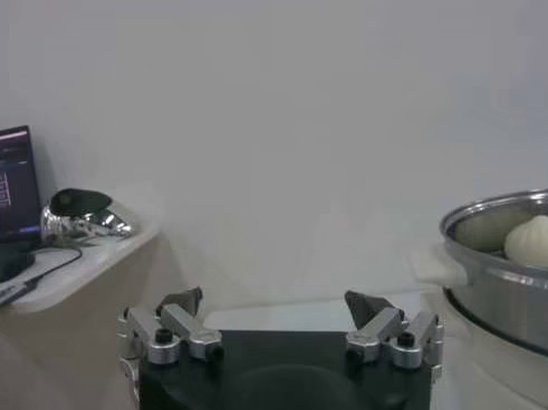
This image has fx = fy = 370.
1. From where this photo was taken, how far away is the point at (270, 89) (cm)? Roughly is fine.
71 cm
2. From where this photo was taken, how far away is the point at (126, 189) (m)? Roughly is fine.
0.78 m
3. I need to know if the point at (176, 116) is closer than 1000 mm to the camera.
yep
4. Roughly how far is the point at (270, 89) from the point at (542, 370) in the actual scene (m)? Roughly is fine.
0.59 m
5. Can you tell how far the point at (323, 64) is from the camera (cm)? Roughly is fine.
69 cm
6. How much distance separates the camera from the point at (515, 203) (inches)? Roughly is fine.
19 in
